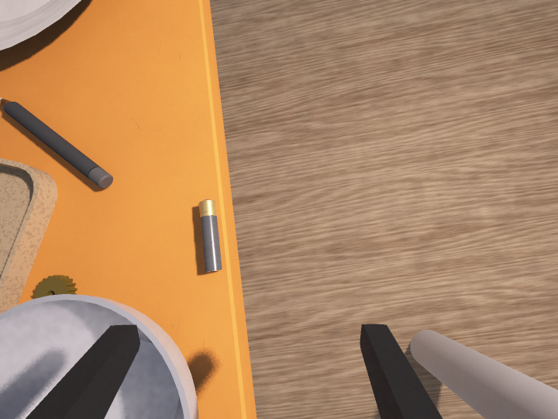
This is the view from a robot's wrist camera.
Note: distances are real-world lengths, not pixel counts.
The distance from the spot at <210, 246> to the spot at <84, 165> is 105mm.
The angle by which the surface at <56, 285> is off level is 0 degrees.
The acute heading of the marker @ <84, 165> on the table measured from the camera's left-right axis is 36 degrees.
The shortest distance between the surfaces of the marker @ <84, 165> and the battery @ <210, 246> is 66mm.
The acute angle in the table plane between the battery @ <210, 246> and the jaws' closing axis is 82 degrees.
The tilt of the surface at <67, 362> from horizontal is 55 degrees.
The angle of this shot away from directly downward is 13 degrees.
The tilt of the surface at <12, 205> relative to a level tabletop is 0 degrees.
